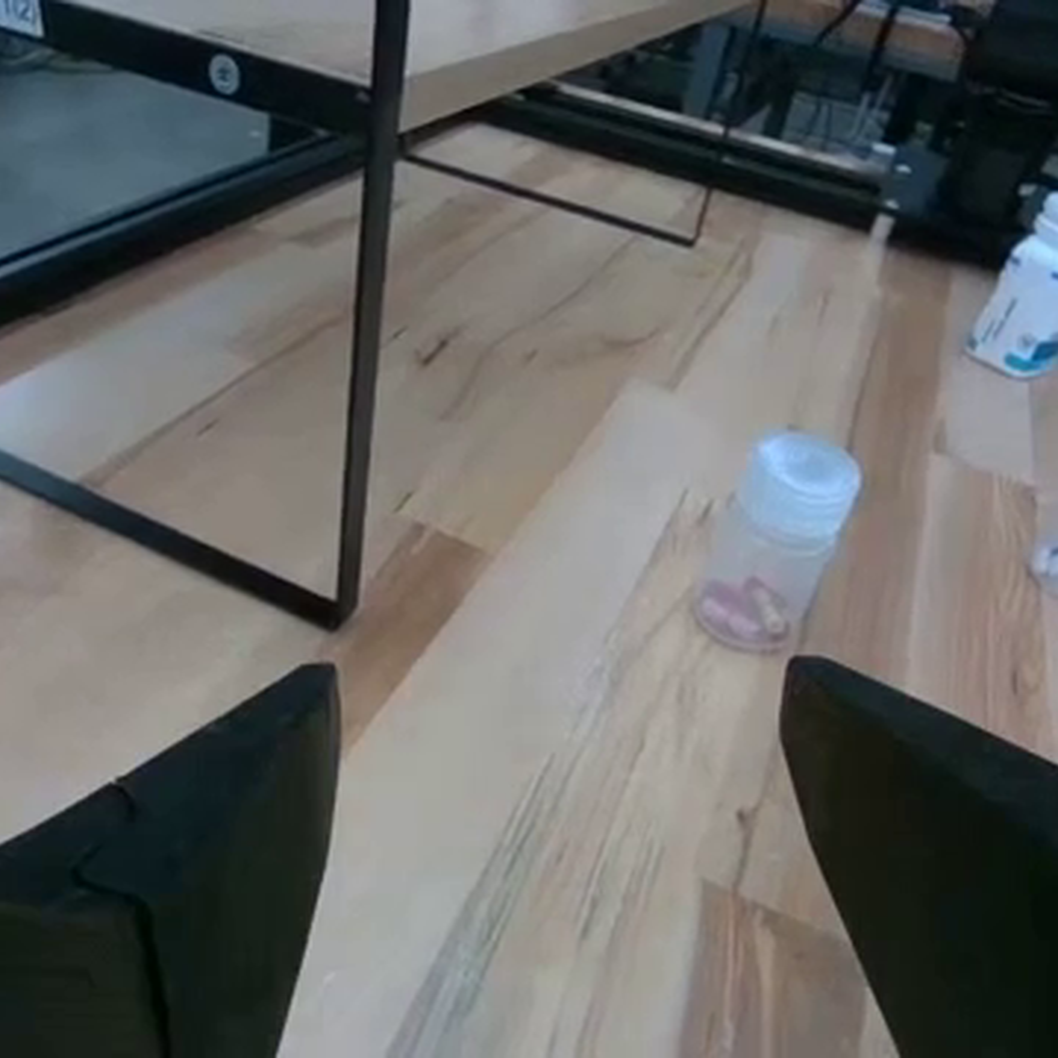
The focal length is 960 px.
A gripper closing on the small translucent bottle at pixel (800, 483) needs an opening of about 3.4 cm.
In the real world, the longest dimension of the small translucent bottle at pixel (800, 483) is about 6.8 cm.
